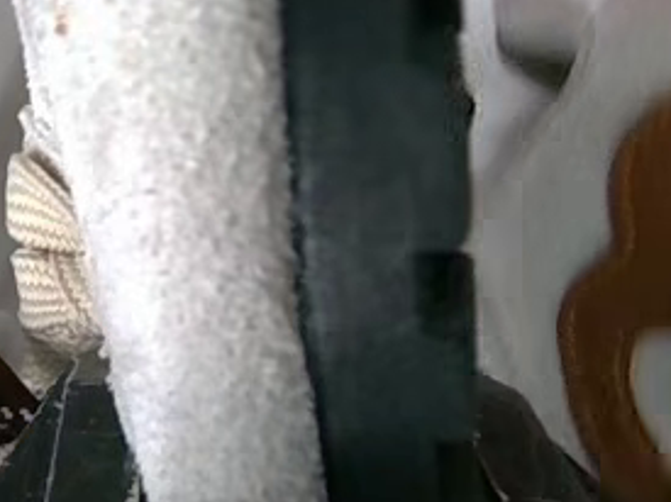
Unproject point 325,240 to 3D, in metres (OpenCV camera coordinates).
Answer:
(-0.001, -0.001, 0.059)

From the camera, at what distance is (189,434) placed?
59 millimetres

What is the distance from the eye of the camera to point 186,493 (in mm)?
60

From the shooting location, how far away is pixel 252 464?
0.195ft

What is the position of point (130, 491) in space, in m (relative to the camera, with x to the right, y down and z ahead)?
(-0.014, 0.017, 0.065)

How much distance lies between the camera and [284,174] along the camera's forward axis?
0.059 metres

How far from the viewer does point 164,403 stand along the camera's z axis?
0.195 ft

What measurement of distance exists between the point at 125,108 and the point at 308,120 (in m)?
0.011

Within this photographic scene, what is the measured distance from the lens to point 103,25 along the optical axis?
0.197ft

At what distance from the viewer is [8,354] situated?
0.378 feet

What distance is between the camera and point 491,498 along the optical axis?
0.236 ft

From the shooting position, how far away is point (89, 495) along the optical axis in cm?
6.5

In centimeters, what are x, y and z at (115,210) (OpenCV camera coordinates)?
(-1.4, -0.3, 6.0)
